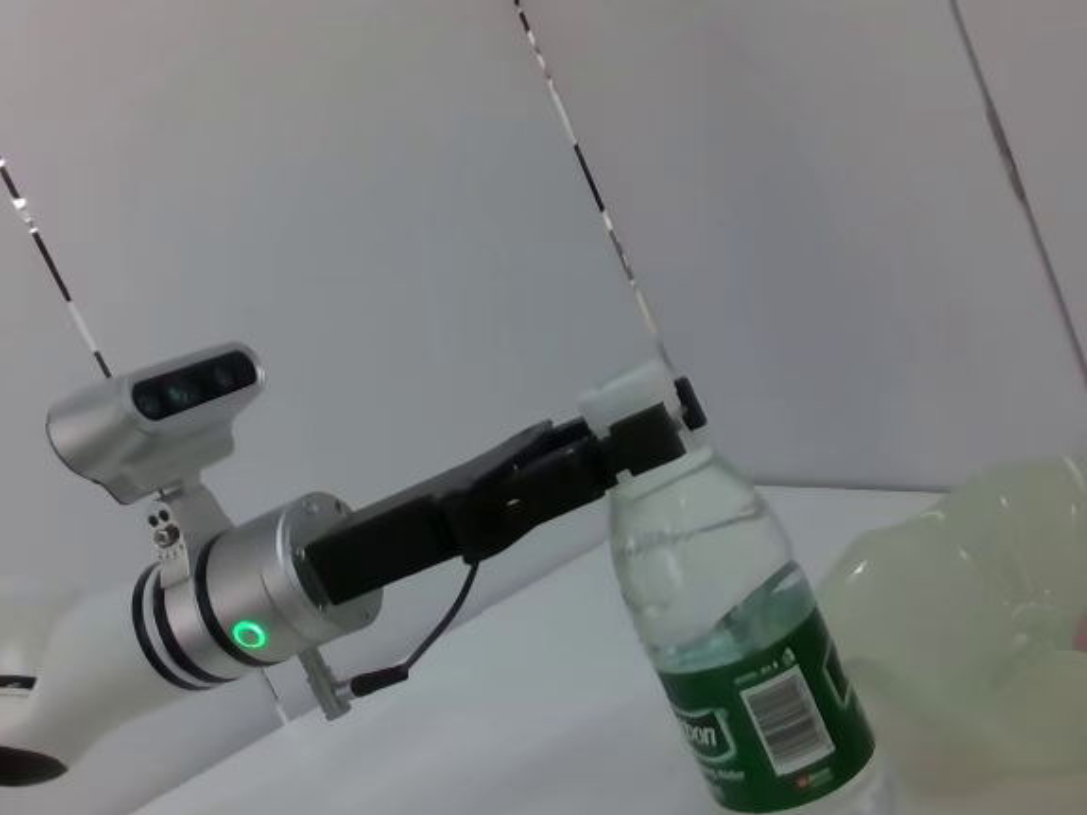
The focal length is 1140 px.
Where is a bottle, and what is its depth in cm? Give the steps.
Position in the image: (715, 590)
Edges: (651, 658), (808, 587)
Size in the image = √((808 - 651)² + (658 - 587)²) = 172 px
True size ≈ 5.8 cm
Distance = focal length · true size / size in the image = 1140 · 5.8 / 172 = 38.4 cm
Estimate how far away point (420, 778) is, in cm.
61.4
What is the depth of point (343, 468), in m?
0.87
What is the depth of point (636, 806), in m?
0.49
